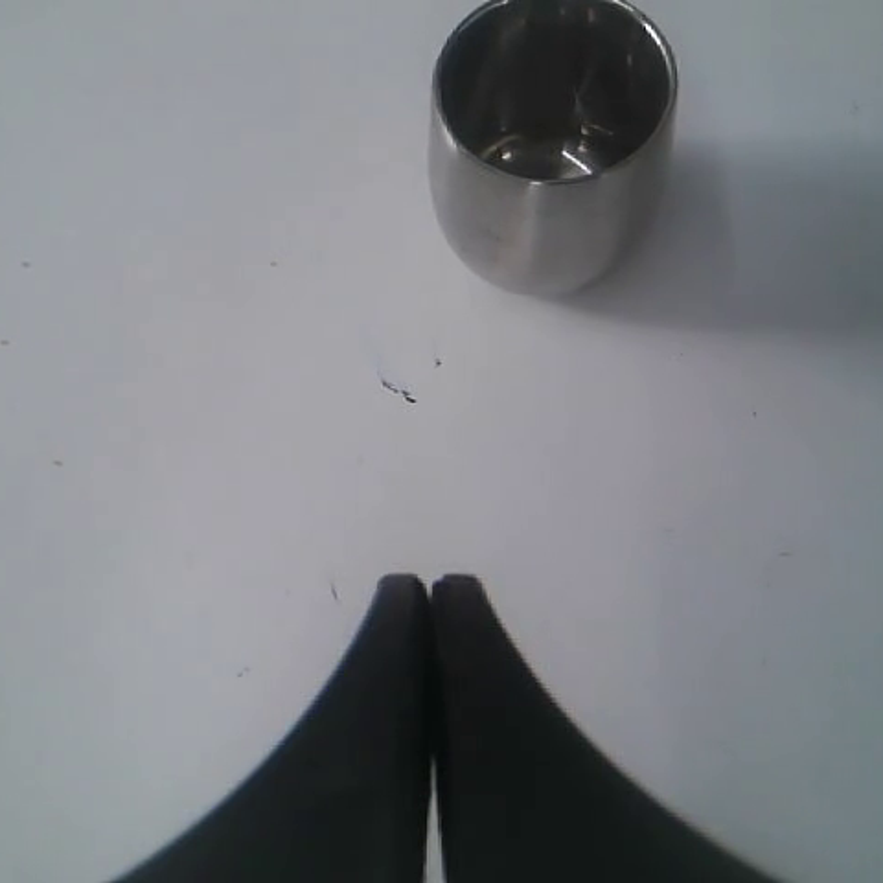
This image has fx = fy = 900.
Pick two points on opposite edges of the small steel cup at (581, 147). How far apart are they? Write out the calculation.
True span ≈ 6.6 cm
Edge pixels: (431, 147), (668, 147)
Span in pixels = 668 − 431 = 237 px
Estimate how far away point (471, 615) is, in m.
0.103
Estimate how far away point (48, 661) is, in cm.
28.3
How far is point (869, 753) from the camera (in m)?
0.252
